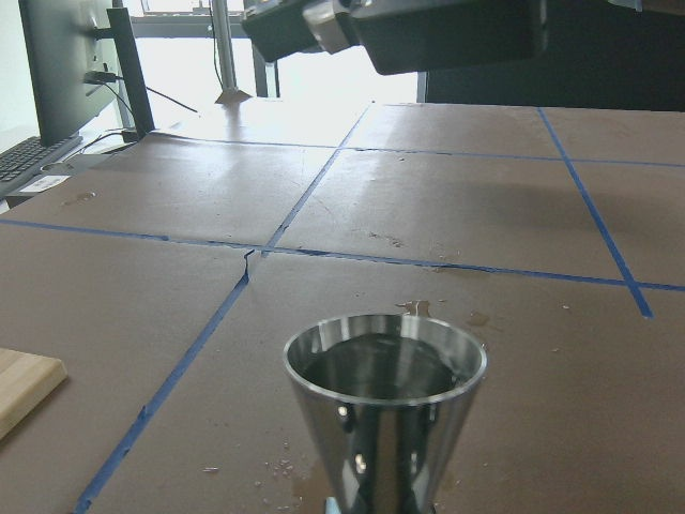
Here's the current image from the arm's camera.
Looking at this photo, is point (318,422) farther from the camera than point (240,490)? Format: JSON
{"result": false}
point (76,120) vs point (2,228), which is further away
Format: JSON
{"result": "point (76,120)"}
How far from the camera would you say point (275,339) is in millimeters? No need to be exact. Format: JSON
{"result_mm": 446}
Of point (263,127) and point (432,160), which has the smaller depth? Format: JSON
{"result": "point (432,160)"}
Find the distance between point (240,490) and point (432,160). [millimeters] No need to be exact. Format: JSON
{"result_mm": 677}
